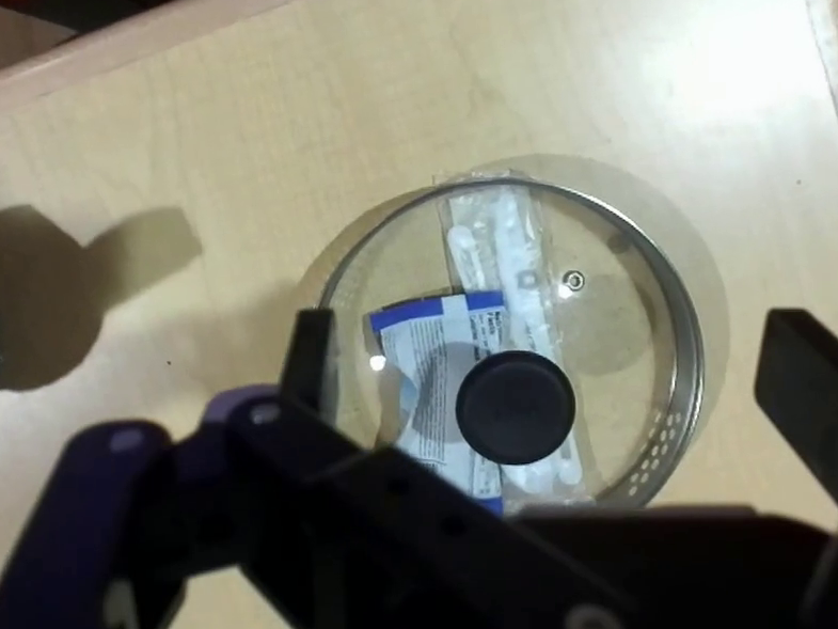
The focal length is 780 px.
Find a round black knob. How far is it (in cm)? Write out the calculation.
Position in the image: (517, 402)
Edge pixels: (455, 407), (574, 407)
Apparent size = 574 - 455 = 119 px
Physical size ≈ 5.4 cm
Depth = focal length * physical size / apparent size = 780 * 5.4 / 119 = 35.4 cm
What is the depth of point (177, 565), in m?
0.112
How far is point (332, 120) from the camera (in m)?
0.420
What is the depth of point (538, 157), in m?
0.421
